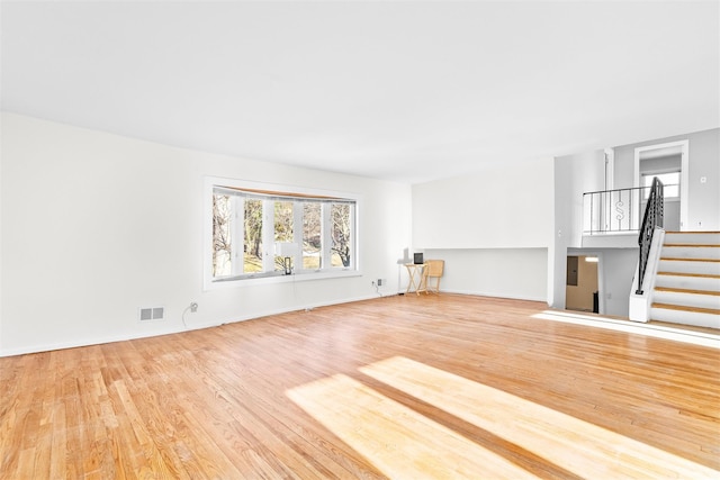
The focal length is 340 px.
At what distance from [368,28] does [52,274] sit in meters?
4.02

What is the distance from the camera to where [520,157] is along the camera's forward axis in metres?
5.49

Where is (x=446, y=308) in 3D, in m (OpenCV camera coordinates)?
(1.45, 1.16, 5.73)

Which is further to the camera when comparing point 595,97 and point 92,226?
point 92,226

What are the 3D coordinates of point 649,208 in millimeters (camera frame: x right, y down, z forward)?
(4231, -460, 4969)

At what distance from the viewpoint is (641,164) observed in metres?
8.54

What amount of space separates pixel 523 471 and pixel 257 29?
2.83m

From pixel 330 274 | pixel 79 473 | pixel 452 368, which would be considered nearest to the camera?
pixel 79 473

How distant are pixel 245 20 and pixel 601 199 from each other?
8183 millimetres

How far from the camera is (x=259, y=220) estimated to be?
545 centimetres

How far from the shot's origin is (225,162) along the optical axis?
195 inches

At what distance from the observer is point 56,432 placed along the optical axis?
2.02 metres

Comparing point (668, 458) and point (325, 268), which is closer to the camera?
point (668, 458)

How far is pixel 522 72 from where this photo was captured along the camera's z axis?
267 cm

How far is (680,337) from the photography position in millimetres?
3709

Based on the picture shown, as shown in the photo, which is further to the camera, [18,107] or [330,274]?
[330,274]

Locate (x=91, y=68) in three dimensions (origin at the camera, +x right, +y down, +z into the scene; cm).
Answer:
(-199, -128, 253)

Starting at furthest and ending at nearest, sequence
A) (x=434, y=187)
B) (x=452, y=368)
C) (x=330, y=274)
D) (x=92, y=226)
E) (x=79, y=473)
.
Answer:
(x=434, y=187) > (x=330, y=274) > (x=92, y=226) > (x=452, y=368) > (x=79, y=473)

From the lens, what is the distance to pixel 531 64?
2.55 meters

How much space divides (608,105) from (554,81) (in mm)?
1015

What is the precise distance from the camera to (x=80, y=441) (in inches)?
75.8

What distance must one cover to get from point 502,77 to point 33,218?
473 centimetres

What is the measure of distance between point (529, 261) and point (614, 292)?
3.06m
